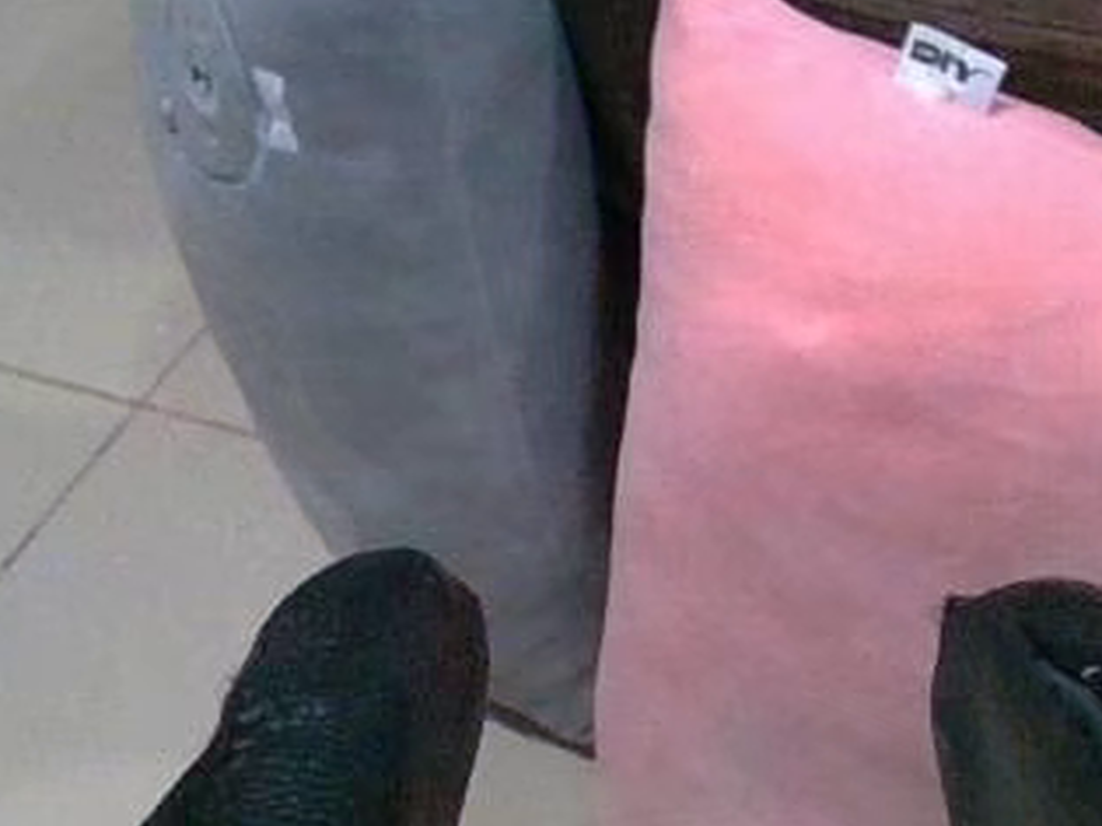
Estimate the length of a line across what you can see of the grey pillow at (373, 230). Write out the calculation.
True size: about 15.8 cm
Endpoints: (183, 251), (594, 207)
Size in the image = sqrt((594 - 183)^2 + (251 - 207)^2) = 413 px
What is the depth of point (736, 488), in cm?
41.1
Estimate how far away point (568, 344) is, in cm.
53.8
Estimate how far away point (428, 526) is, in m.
0.59
